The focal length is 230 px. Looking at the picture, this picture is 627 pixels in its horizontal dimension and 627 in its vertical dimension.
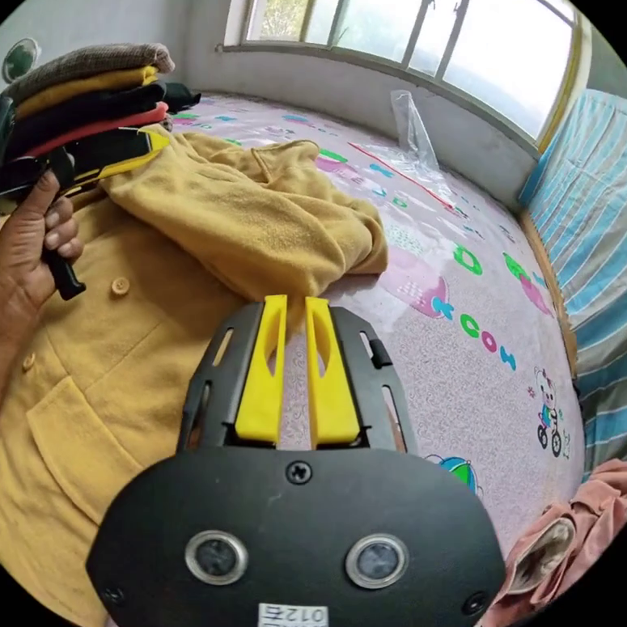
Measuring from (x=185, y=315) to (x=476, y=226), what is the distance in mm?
1043

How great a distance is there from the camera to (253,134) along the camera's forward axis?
0.75 m

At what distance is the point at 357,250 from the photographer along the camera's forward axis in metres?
0.33

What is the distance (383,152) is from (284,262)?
3.897 ft

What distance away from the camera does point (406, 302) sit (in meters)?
0.39

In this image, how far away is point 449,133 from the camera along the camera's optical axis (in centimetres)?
121.5

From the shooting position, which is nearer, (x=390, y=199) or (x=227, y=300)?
(x=227, y=300)

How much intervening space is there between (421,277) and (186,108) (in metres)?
1.67

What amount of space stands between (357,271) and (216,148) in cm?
52.0

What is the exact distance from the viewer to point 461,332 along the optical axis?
15.17 inches

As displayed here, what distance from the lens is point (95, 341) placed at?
0.618 ft

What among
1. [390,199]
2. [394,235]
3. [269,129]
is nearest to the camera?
[394,235]

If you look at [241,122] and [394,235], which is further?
[241,122]

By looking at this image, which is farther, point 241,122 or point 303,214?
point 241,122

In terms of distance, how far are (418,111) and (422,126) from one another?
46.3cm

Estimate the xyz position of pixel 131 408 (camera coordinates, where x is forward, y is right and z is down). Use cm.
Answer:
(16.8, -17.7, 9.9)

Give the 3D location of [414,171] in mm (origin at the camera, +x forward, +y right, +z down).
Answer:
(943, 530, -703)

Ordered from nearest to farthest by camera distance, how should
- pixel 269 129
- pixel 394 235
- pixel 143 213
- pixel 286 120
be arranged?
pixel 143 213 < pixel 394 235 < pixel 269 129 < pixel 286 120

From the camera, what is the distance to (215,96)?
1.42 m

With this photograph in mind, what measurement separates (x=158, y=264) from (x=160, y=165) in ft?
0.66

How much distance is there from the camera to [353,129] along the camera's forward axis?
1.28m

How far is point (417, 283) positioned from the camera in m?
0.43

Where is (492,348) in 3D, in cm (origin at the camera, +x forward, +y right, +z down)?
(38.6, 37.1, 7.8)
